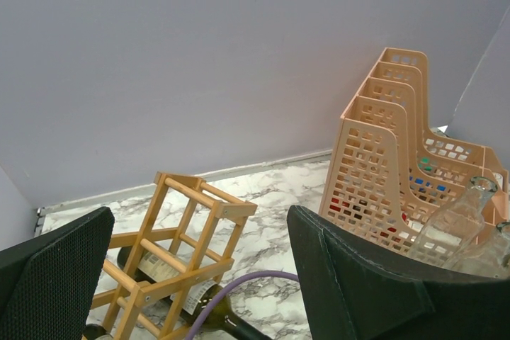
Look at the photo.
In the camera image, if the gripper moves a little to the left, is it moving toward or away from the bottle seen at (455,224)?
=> away from
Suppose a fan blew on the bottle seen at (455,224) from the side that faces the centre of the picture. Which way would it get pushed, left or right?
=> right
